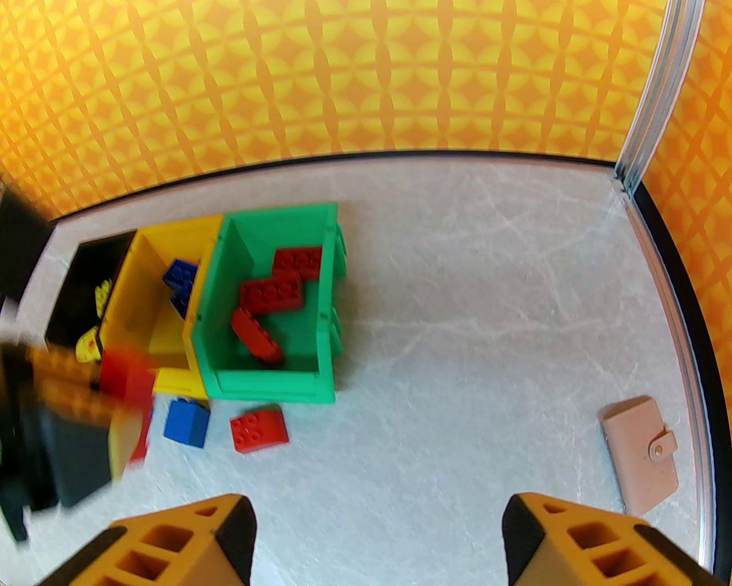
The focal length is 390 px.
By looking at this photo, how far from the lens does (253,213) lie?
0.364m

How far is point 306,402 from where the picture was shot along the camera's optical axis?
319 millimetres

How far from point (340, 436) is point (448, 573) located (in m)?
0.158

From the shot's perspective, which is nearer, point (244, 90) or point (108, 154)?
point (244, 90)

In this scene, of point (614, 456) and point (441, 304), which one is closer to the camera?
point (614, 456)

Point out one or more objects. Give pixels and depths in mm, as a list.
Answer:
- pink wallet [640,452]: 268 mm

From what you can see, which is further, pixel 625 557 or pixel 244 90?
pixel 244 90

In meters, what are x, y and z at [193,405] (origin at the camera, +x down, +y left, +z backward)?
(0.085, 0.162, -0.323)

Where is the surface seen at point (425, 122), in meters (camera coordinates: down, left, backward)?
(-0.259, -0.077, -0.471)

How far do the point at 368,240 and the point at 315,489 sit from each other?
268 mm

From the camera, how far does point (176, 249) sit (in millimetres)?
402

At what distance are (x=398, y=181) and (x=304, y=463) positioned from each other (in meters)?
0.351

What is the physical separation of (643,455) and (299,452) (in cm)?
32.3

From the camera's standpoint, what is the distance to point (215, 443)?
0.335 m

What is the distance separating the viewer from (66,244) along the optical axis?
0.518 meters

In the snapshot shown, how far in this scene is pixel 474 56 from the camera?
376mm

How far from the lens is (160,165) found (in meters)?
0.519

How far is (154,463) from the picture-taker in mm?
327
